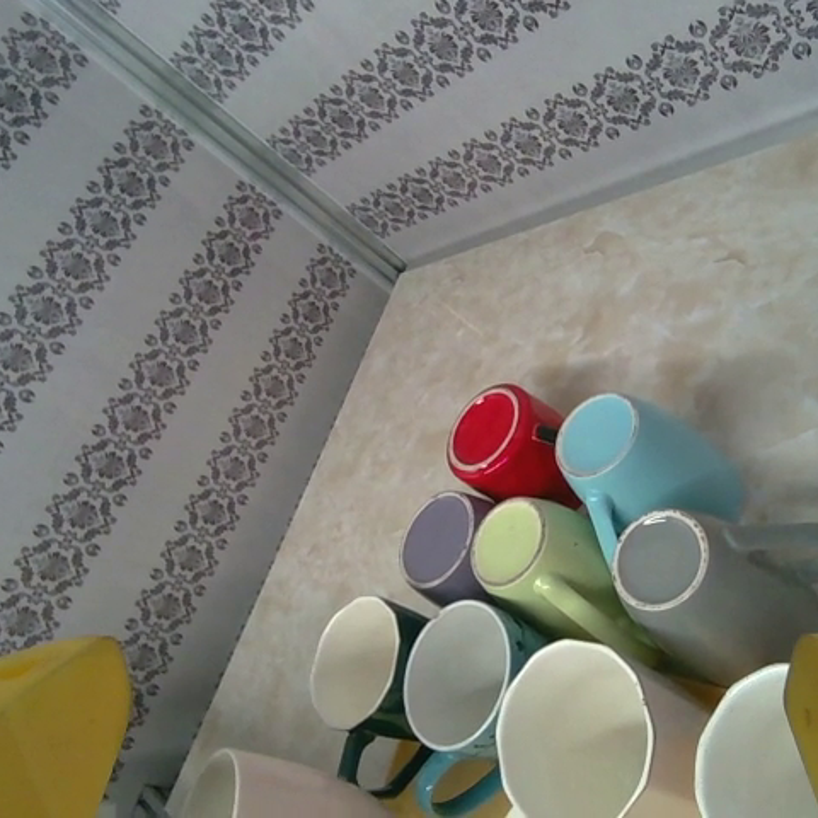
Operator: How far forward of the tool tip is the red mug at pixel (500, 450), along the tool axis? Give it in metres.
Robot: 0.346 metres
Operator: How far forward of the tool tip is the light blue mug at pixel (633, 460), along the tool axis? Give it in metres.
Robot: 0.254 metres
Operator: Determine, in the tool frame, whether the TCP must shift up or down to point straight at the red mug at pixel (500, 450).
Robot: down
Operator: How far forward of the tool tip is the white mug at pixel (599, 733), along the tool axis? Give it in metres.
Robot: 0.167 metres
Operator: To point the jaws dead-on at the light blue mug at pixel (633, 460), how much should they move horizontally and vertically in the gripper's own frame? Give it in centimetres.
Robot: right 10.0 centimetres / down 11.1 centimetres
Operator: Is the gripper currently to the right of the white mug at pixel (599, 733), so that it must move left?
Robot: no
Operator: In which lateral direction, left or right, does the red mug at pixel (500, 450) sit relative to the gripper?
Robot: right
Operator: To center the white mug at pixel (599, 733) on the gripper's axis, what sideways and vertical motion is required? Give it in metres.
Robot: right 0.074 metres / down 0.221 metres
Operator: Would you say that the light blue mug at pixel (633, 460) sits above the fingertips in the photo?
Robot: yes
